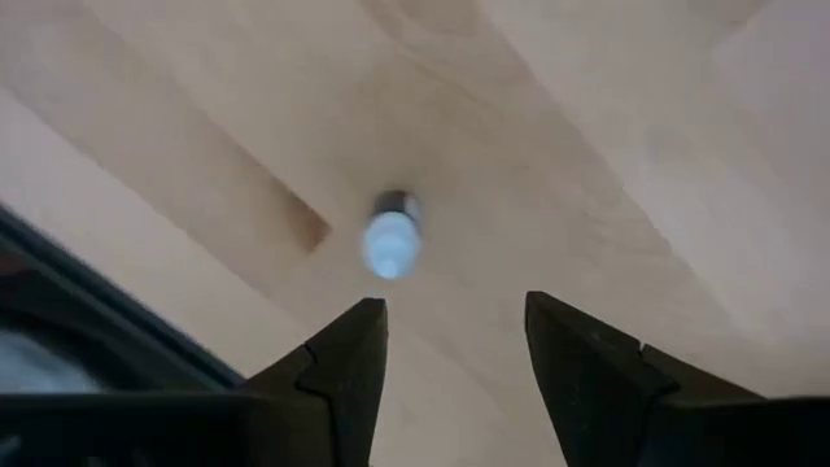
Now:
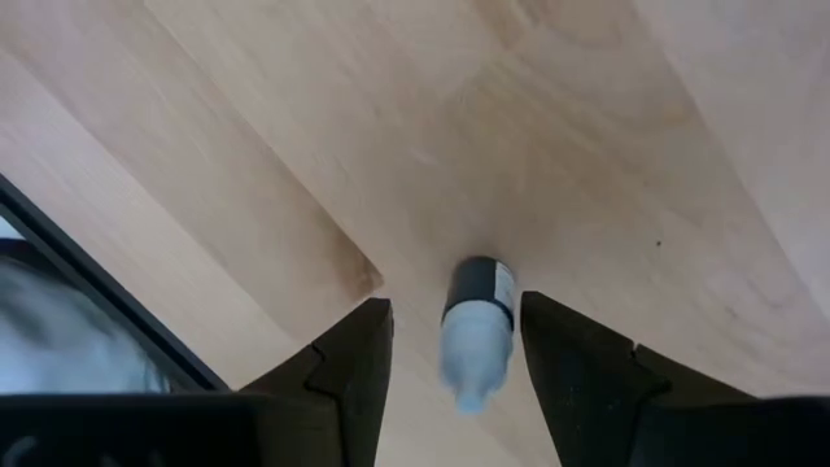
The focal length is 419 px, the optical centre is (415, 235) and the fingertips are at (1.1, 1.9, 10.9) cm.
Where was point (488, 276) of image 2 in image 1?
[399, 201]
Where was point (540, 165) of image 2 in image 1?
[432, 121]
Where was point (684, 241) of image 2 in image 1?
[544, 171]
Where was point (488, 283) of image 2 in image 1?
[399, 204]
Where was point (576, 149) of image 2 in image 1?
[456, 108]
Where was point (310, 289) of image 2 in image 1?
[271, 248]
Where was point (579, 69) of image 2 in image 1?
[447, 50]
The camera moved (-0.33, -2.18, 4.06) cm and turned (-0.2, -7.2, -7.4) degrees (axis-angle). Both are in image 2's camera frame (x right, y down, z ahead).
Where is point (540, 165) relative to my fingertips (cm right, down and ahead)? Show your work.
In image 1: (432, 121)
Lens distortion: small
With the camera's turn undone = (432, 121) rotated by (0.2, 7.2, 7.4) degrees = (500, 124)
Shift in y = 124 − 165 = -41 px
Pixels from centre = 124 − 235 = -111 px
Depth = (focal length × move down − pixels from centre × move ahead) / shift = (419 × (-2.18) − (-111) × 4.06) / (-41) = (-913.42 − (-450.66)) / (-41) = -462.76 / (-41) = 11.3 cm
Right of the camera = (x − centre x) × depth / focal length = (540 − 415) × 11.3 / 419 = 3.4 cm
Down from the camera = (y − centre y) × depth / focal length = (165 − 235) × 11.3 / 419 = -1.9 cm
Offset = (right, down, depth) − fingertips = (3.4, -1.9, 11.3) − (1.1, 1.9, 10.9) = (2.3, -3.8, 0.4) cm
Would the fingertips close on that exact spot? no
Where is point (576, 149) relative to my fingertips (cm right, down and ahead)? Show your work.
In image 1: (456, 108)
Lens distortion: small
With the camera's turn undone = (456, 108) rotated by (0.2, 7.2, 7.4) degrees = (527, 113)
Shift in x = 527 − 576 = -49 px
Pixels from centre = 527 − 415 = 112 px
Depth = (focal length × move right − pixels from centre × move ahead) / shift = (419 × (-0.33) − 112 × 4.06) / (-49) = (-138.27 − 454.72) / (-49) = -592.99 / (-49) = 12.1 cm
Right of the camera = (x − centre x) × depth / focal length = (576 − 415) × 12.1 / 419 = 4.6 cm
Down from the camera = (y − centre y) × depth / focal length = (149 − 235) × 12.1 / 419 = -2.5 cm
Offset = (right, down, depth) − fingertips = (4.6, -2.5, 12.1) − (1.1, 1.9, 10.9) = (3.5, -4.4, 1.2) cm
Would the fingertips close on that exact spot? no
